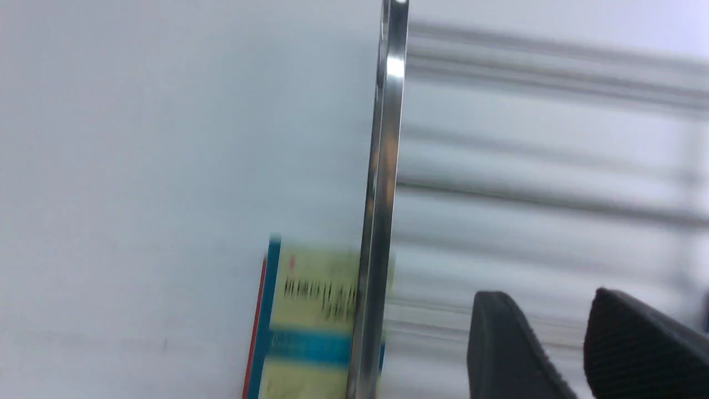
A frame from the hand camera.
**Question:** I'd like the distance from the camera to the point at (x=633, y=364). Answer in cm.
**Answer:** about 10.0 cm

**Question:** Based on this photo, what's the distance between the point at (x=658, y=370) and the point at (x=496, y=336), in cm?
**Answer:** about 3.1 cm

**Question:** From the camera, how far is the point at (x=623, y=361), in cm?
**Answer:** about 10.3 cm

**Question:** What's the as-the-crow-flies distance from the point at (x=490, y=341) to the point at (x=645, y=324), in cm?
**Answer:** about 3.2 cm

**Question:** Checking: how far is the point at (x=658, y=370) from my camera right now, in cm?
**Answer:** about 9.4 cm

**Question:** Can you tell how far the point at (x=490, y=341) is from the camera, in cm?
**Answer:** about 9.7 cm

